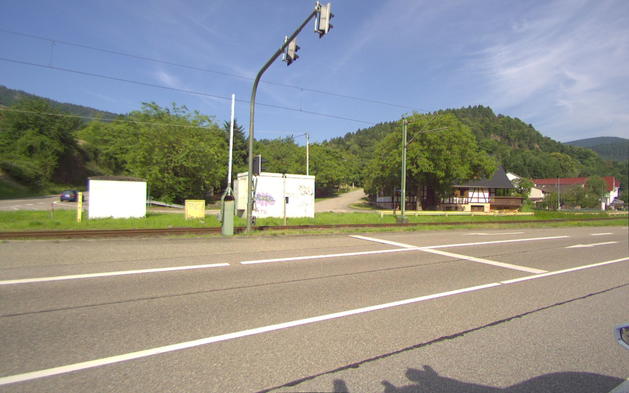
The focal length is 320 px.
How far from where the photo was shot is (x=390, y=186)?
44.3 m

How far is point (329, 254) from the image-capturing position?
8.14 metres

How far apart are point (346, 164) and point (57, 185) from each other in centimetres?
6054

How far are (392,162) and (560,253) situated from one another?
93.7 ft

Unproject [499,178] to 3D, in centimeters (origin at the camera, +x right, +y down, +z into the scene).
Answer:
(2822, -300, 4975)

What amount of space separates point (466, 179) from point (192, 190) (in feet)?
128

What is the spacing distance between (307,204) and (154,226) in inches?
445

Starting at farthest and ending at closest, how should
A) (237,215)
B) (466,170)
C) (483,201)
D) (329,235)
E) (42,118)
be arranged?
(42,118)
(483,201)
(466,170)
(237,215)
(329,235)

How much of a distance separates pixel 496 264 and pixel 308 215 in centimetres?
1610

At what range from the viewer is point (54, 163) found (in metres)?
61.6

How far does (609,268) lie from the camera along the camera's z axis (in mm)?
7475

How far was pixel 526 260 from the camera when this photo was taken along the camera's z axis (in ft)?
26.5

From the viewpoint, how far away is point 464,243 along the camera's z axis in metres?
10.9

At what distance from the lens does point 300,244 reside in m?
9.71

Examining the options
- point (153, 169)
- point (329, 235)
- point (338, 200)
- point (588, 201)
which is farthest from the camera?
point (588, 201)

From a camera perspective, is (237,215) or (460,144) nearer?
(237,215)

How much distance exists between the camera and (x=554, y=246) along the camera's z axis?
10.9 meters

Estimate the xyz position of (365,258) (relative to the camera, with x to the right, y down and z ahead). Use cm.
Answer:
(118, 139, 779)

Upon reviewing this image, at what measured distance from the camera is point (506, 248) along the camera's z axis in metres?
10.1

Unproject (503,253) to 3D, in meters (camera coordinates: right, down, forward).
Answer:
(5.25, 1.48, 9.08)

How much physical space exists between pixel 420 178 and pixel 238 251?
3660 centimetres

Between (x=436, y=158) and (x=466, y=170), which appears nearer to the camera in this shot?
(x=436, y=158)

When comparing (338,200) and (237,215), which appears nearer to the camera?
(237,215)
